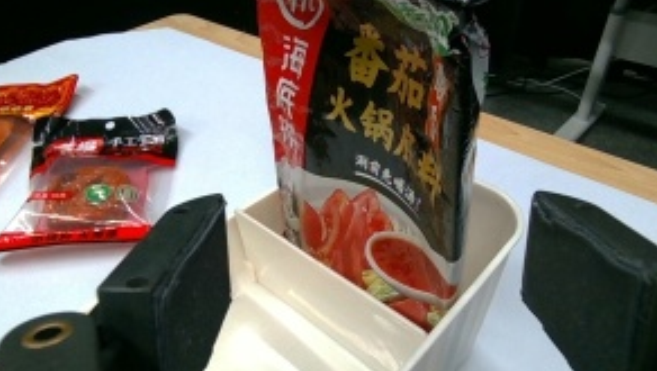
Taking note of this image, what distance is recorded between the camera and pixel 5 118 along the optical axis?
44.3 cm

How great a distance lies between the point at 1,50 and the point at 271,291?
113.6 cm

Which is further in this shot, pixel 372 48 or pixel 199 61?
pixel 199 61

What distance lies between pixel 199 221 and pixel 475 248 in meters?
0.183

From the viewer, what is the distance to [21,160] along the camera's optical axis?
1.364ft

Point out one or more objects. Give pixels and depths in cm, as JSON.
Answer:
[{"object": "cream divided tray", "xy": [311, 369], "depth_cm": 25.2}]

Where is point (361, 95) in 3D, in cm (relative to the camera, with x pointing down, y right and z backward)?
(-3.6, 1.3, -19.4)

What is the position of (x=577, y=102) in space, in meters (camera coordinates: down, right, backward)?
(-0.311, 0.928, -1.805)

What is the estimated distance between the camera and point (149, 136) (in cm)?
42.5

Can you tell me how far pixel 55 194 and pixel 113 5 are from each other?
3.780 feet

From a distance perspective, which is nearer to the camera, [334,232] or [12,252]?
[334,232]

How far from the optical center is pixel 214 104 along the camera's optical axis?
486mm

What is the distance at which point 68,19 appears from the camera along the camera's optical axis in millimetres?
1217

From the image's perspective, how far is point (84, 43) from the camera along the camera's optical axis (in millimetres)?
615

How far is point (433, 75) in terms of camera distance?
0.150 meters

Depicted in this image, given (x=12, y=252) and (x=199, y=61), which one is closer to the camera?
(x=12, y=252)

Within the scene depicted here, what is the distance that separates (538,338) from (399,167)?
0.149 metres

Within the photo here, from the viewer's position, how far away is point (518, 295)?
0.290 m
